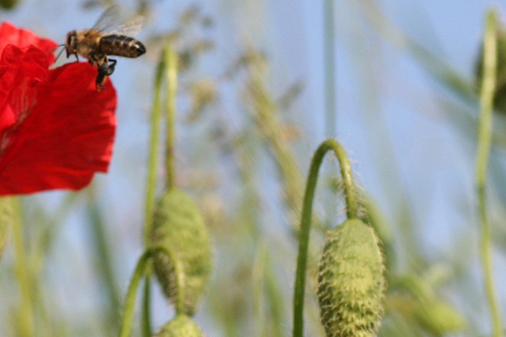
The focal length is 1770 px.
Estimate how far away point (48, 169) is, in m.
0.281
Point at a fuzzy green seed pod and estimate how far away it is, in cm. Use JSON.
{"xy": [350, 289], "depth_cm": 25.2}
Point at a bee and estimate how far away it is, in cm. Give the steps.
Location: (106, 42)
Edges: (69, 58), (143, 24)
Size in pixels = sqrt((143 - 69)**2 + (58 - 24)**2) = 81 px
Physical size ~ 1.4 cm
Distance = focal length * physical size / size in pixels = 1770 * 1.4 / 81 = 30.6 cm
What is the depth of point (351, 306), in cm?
25.2
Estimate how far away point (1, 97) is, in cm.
26.3
